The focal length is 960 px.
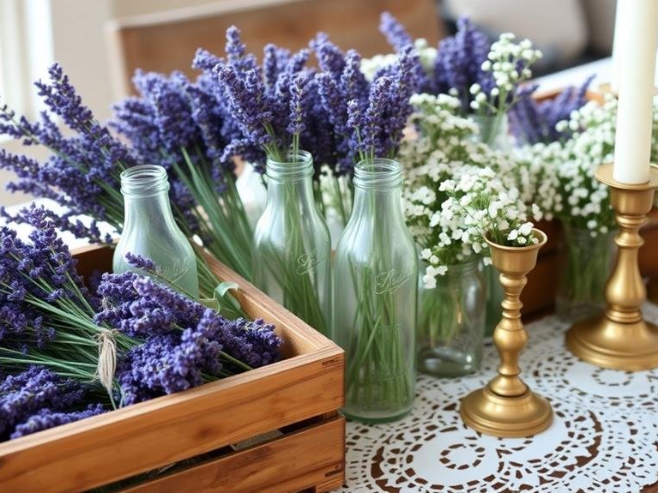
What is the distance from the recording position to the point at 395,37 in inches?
53.2

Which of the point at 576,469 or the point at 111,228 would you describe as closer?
the point at 576,469

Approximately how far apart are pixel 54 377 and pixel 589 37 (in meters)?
3.74

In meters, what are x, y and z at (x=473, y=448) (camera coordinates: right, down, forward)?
(0.16, 0.22, 1.04)

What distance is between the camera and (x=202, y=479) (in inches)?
35.2

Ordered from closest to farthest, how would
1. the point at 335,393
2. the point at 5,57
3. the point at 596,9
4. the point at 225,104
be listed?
the point at 335,393, the point at 225,104, the point at 5,57, the point at 596,9

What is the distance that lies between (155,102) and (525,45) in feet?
1.59

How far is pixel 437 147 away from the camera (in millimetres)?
1175

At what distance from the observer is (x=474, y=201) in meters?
1.01

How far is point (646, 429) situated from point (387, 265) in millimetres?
347

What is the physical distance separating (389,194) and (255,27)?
1.12 meters

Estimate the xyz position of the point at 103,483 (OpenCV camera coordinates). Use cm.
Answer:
(-20, 21, 83)

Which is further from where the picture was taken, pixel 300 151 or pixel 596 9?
pixel 596 9

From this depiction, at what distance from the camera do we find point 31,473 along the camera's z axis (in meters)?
0.79

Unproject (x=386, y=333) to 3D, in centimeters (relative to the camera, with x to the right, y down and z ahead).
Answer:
(6, 10, 105)

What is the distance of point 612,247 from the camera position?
1285mm

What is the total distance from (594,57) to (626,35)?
3293mm

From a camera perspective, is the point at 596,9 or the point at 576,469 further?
the point at 596,9

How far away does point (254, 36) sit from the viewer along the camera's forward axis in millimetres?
2019

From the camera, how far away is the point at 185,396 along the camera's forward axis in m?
0.85

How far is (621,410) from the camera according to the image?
111 centimetres

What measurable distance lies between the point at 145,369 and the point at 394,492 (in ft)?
0.96

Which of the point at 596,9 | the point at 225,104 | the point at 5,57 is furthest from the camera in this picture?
the point at 596,9
